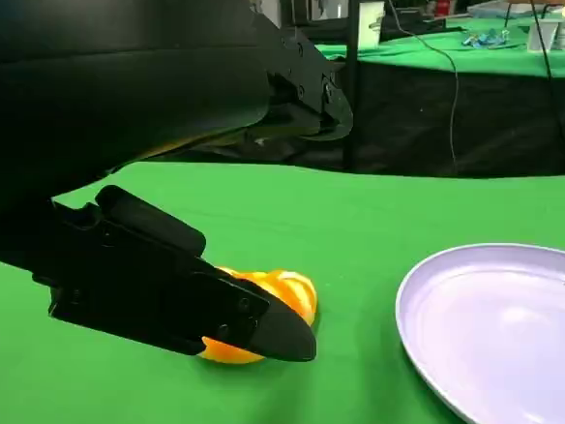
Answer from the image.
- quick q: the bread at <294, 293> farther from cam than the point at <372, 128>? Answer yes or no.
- No
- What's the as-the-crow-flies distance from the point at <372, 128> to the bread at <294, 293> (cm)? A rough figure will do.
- I get 73 cm.
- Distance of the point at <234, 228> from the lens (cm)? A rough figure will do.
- Approximately 43 cm.
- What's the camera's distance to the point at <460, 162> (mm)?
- Its depth is about 924 mm.
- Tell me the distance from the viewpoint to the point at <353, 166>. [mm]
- About 983 mm.
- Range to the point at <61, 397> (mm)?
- The camera is 253 mm from the point at <61, 397>.
